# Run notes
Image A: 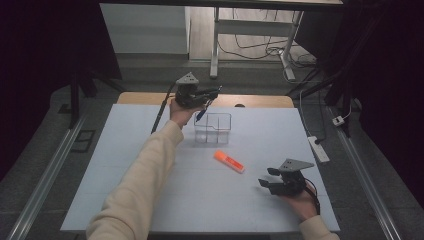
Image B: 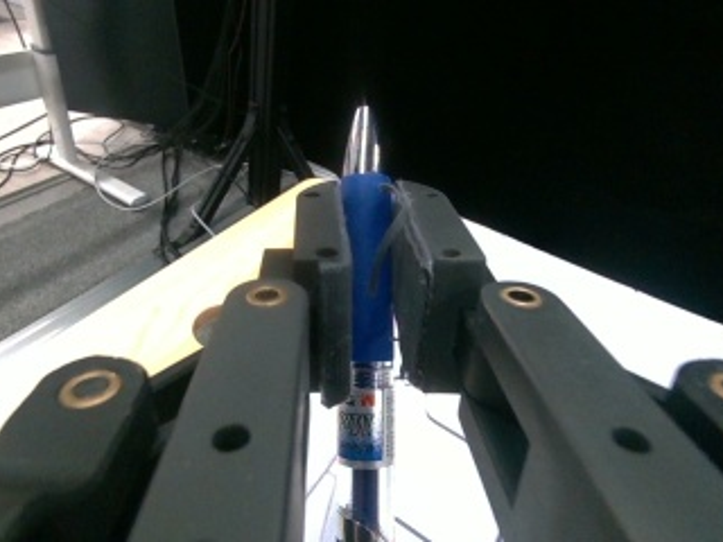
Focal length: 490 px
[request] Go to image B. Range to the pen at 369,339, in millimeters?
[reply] 101mm
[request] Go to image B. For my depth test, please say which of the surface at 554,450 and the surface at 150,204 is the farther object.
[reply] The surface at 150,204
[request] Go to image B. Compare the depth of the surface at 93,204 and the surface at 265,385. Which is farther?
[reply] The surface at 93,204
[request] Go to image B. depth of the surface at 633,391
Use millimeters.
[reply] 61mm
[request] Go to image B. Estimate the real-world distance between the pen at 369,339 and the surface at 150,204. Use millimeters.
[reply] 1615mm
